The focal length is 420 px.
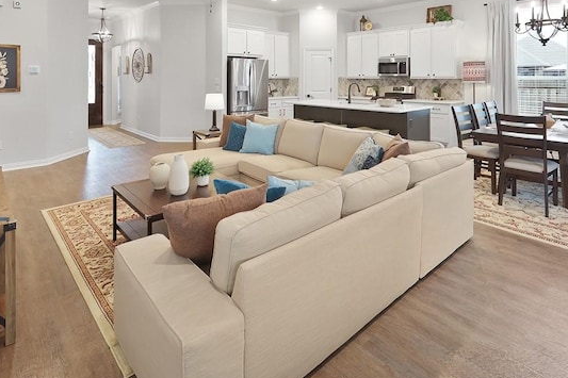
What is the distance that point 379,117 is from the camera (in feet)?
19.1

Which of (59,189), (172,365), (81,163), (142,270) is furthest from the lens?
(81,163)

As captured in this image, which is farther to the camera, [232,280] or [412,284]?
[412,284]

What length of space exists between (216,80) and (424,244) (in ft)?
21.5

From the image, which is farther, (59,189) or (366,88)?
(366,88)

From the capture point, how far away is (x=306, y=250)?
1.80 metres

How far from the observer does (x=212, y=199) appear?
6.19ft

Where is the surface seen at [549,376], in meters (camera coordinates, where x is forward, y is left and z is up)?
(1.88, -1.22, -0.86)

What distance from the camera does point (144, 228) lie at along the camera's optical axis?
342cm

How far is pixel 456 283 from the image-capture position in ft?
9.19

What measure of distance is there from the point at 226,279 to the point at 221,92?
7.13 m

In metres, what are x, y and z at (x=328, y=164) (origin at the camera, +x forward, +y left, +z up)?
(4.38, -0.47, 0.25)

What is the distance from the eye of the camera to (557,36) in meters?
6.55

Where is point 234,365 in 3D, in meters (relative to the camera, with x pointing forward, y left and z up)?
(1.53, 0.17, -0.63)

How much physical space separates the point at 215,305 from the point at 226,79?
7.24 metres

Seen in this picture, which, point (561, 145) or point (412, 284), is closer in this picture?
point (412, 284)

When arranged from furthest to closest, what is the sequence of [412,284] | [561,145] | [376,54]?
[376,54] > [561,145] > [412,284]

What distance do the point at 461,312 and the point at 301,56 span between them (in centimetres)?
760

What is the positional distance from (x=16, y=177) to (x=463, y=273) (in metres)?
5.85

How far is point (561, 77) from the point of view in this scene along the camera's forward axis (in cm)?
659

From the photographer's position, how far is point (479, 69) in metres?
7.11

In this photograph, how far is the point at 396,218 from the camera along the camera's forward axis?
240cm

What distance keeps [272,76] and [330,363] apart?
25.6ft
